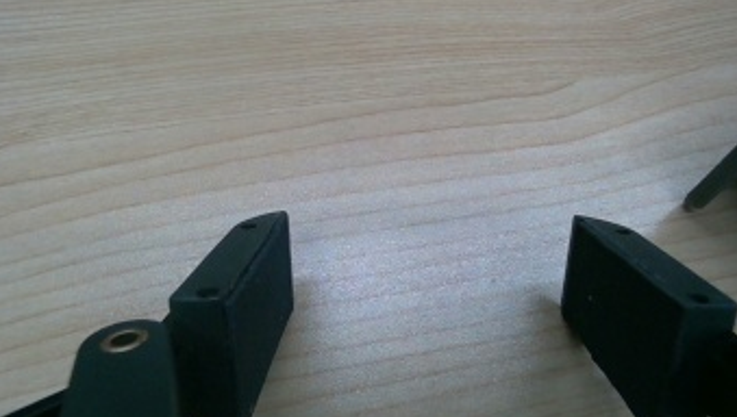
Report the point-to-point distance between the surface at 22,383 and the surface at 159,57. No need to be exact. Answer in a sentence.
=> In the real scene, the surface at 22,383 and the surface at 159,57 are separated by 10 centimetres, point to point.
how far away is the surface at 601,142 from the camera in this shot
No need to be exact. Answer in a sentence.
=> The surface at 601,142 is at a depth of 13 centimetres.
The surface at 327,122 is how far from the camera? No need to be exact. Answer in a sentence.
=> The camera depth at the surface at 327,122 is 14 centimetres.
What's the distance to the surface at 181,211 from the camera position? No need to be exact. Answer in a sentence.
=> From the viewpoint of this photo, the surface at 181,211 is 12 centimetres away.
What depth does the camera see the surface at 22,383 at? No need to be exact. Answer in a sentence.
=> The z-distance from the camera to the surface at 22,383 is 10 centimetres.
